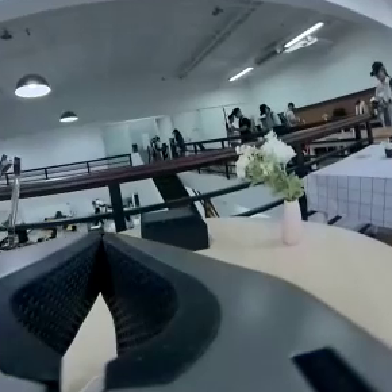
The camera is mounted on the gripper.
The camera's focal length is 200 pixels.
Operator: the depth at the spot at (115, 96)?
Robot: 431.2 centimeters
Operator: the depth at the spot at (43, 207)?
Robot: 406.4 centimeters
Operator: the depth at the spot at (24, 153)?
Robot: 373.9 centimeters
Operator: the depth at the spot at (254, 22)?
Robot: 338.4 centimeters
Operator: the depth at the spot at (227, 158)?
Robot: 118.3 centimeters
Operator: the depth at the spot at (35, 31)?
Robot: 172.6 centimeters
